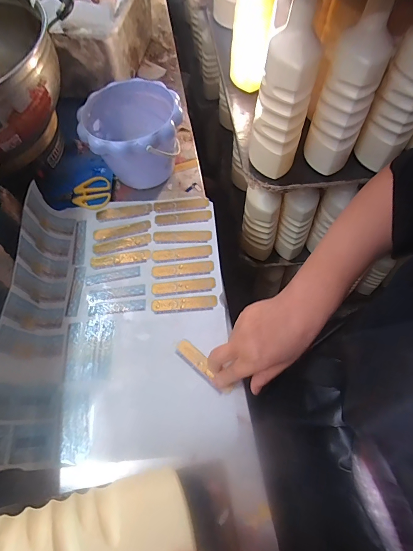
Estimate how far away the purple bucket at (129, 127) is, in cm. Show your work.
Edges: (136, 78), (136, 190)
Actual size ≈ 18.9 cm
Apparent size = 190 − 78 = 112 px
Focal length ≈ 320 px
Distance = focal length × actual size / apparent size = 320 × 18.9 / 112 = 54.0 cm
